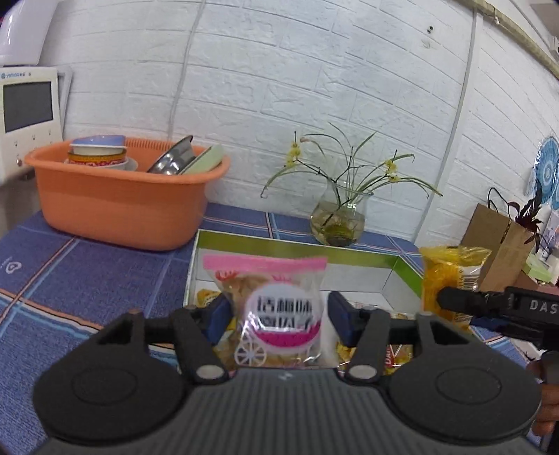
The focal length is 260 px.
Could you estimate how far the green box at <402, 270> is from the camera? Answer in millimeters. Seen from the camera, the green box at <402, 270> lies at a depth of 344 mm.
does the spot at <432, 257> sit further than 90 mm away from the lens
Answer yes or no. yes
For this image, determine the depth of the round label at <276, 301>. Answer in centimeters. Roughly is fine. In this image, the depth of the round label at <276, 301> is roughly 13 cm.
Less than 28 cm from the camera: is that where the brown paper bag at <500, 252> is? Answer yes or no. no
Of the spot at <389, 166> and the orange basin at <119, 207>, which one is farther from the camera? Checking the orange basin at <119, 207> against the spot at <389, 166>, the farther from the camera turns out to be the spot at <389, 166>.
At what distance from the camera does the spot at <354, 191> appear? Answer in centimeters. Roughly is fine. The spot at <354, 191> has a depth from the camera of 48 cm.
